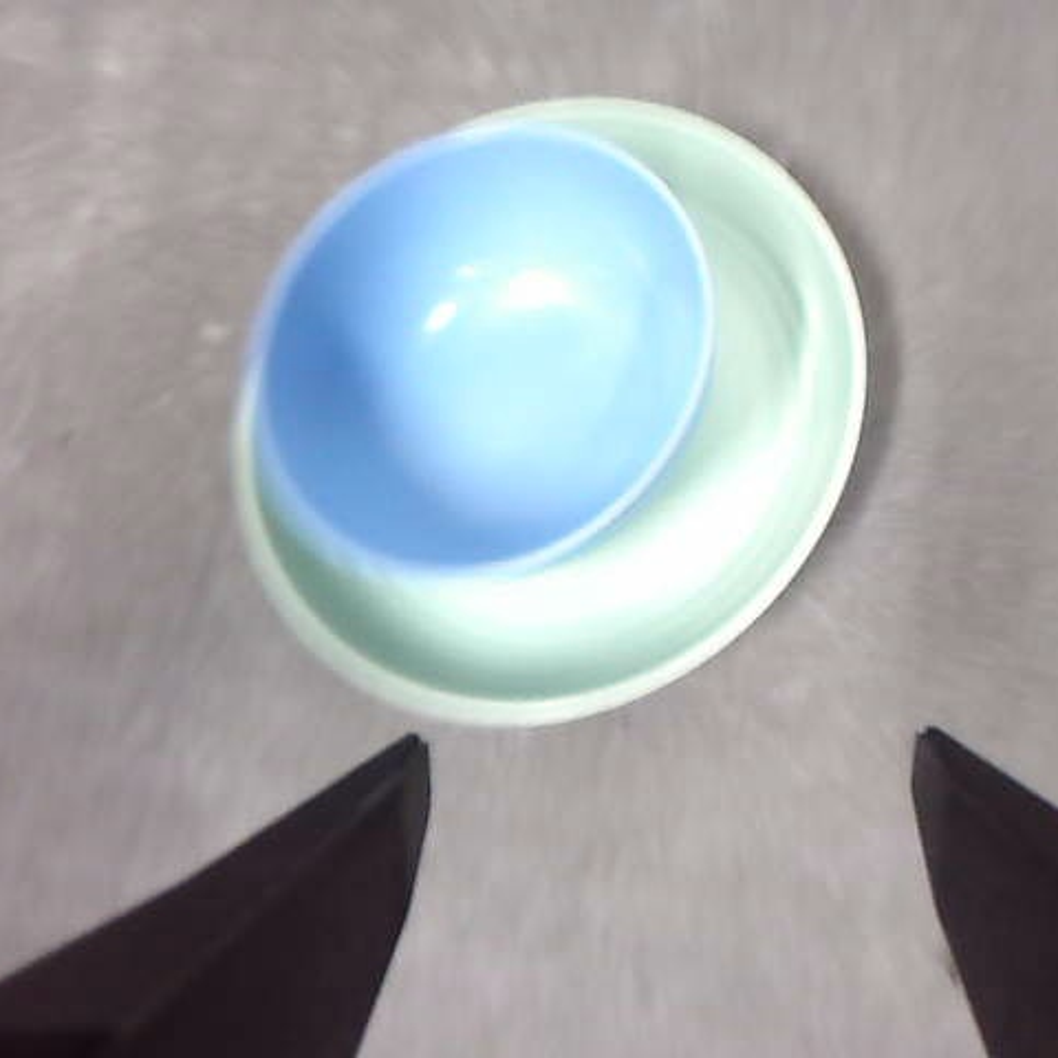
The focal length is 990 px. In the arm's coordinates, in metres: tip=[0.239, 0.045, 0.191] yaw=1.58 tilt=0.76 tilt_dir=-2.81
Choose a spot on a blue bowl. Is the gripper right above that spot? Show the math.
Blue bowl: at (486, 329)
Going straight down, the gripper lands at: (840, 832)
Offset right in the image ≈ -0.111 m
Offset up in the image ≈ 0.165 m
Image right, in the arm's axes = (cos(yaw), sin(yaw)) = (cos(1.58), sin(1.58)) = (-0.009, 1.000)
Image up, in the arm's axes = (-sin(yaw), cos(yaw)) = (-1.000, -0.009)
Move = offset right × image right + offset up × image up = -0.111 × (-0.009, 1.000) + 0.165 × (-1.000, -0.009) = (-0.164, -0.112) m
Goal = tip + move = (0.239, 0.045) + (-0.164, -0.112) = (0.075, -0.067) m
Distance to move = √((-0.164)² + (-0.112)²) = 0.199 m
Lined up (within 0.02 m)? 0.199 ≥ 0.02, so no
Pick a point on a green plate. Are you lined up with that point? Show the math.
Green plate: at (578, 638)
Going straight down, the gripper lands at: (840, 832)
Offset right in the image ≈ -0.074 m
Offset up in the image ≈ 0.056 m
Image right, in the arm's axes = (cos(yaw), sin(yaw)) = (cos(1.58), sin(1.58)) = (-0.009, 1.000)
Image up, in the arm's axes = (-sin(yaw), cos(yaw)) = (-1.000, -0.009)
Move = offset right × image right + offset up × image up = -0.074 × (-0.009, 1.000) + 0.056 × (-1.000, -0.009) = (-0.055, -0.075) m
Goal = tip + move = (0.239, 0.045) + (-0.055, -0.075) = (0.184, -0.030) m
Distance to move = √((-0.055)² + (-0.075)²) = 0.093 m
Lined up (within 0.02 m)? 0.093 ≥ 0.02, so no
